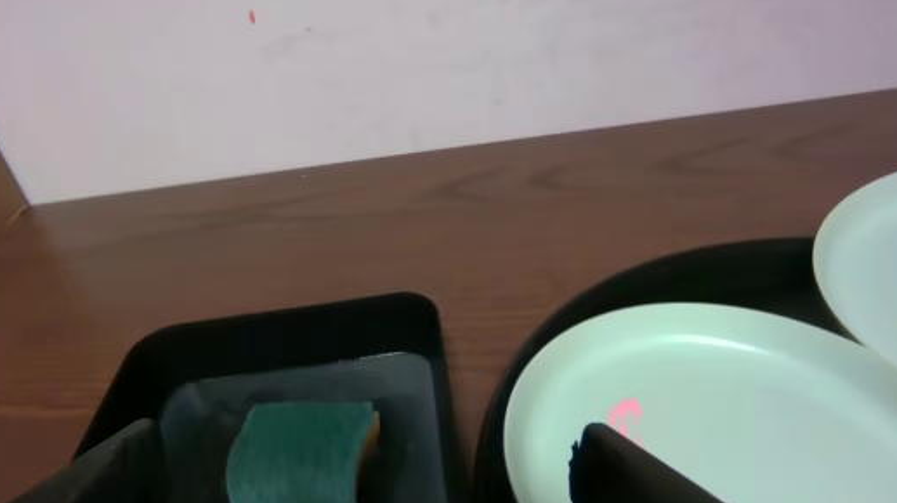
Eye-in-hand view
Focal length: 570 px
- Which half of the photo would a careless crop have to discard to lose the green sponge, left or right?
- Left
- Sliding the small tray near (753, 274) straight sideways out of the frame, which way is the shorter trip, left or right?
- Right
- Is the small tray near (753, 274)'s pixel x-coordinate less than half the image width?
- No
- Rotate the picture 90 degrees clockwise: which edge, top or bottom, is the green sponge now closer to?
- Top
